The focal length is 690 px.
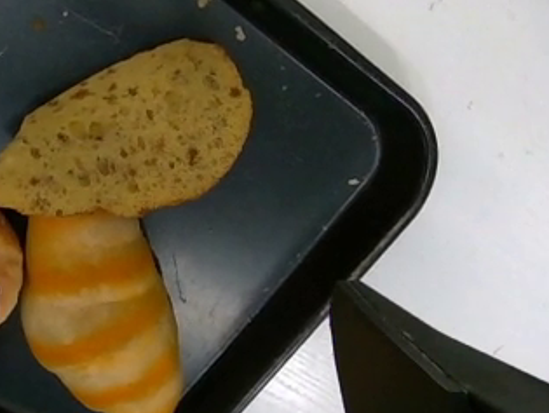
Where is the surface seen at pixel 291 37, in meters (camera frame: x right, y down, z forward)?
(0.006, -0.066, 0.270)

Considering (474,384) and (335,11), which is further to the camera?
(335,11)

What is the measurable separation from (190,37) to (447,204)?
14.3 cm

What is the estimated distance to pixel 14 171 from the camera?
0.789 feet

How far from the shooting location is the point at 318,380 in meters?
0.351

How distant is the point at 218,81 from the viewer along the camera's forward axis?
251 millimetres

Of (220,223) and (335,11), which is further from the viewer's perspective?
(220,223)

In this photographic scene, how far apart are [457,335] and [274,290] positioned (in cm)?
10.4

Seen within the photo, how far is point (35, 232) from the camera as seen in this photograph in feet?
0.853

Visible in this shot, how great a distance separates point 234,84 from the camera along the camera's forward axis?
25.1cm

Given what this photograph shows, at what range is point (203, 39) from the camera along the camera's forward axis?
0.875ft

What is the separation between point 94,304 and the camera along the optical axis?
26.3cm

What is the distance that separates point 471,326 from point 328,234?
0.101 metres

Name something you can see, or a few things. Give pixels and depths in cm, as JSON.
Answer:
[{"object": "striped roll", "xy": [100, 319], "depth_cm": 26.5}, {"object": "seeded slice", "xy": [126, 129], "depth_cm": 24.5}, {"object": "tray", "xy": [328, 155], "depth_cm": 30.1}]

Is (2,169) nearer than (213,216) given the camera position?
Yes

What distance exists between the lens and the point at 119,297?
0.877 ft

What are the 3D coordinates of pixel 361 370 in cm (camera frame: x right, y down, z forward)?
(1.6, 3.0, 12.9)

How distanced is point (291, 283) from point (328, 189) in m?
0.047
